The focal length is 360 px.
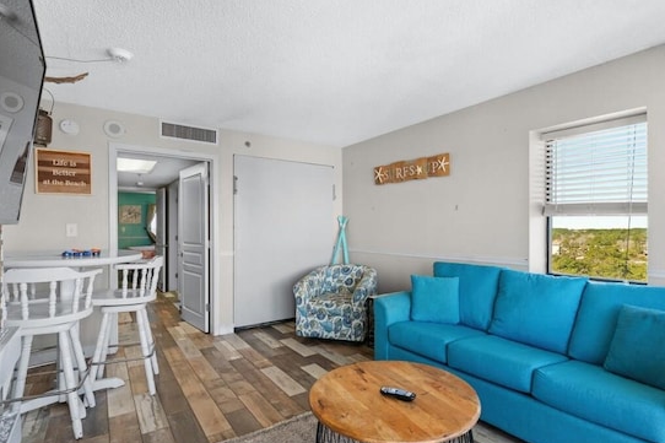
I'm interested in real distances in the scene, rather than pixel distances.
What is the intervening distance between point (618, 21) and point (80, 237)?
442cm

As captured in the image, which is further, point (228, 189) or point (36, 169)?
point (228, 189)

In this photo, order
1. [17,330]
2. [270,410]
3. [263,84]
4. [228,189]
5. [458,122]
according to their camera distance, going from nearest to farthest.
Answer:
[17,330], [270,410], [263,84], [458,122], [228,189]

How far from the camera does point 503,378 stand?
2.03 meters

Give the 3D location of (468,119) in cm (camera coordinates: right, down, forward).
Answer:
(130, -97, 340)

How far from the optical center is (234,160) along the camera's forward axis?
14.1 ft

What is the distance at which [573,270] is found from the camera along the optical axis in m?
2.83

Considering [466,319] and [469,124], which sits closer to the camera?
[466,319]

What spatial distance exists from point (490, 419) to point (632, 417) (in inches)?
31.0

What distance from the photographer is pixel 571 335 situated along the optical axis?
220 cm

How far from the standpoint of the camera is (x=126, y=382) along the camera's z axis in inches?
115

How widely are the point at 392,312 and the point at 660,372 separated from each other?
1.68 metres

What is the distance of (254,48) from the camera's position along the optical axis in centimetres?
235

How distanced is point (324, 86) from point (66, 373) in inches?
102

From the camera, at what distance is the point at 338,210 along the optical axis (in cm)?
508

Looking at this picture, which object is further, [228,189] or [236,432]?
[228,189]

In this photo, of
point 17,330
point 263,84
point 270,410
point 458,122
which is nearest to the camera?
point 17,330

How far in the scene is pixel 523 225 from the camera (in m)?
2.94

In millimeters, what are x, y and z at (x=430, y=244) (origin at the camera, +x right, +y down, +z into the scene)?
(1042, 251, 3767)

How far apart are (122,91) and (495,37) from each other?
2.90 m

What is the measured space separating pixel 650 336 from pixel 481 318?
1.10 metres

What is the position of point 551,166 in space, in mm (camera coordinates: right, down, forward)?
(1846, -461, 2951)

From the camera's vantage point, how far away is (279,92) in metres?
3.11
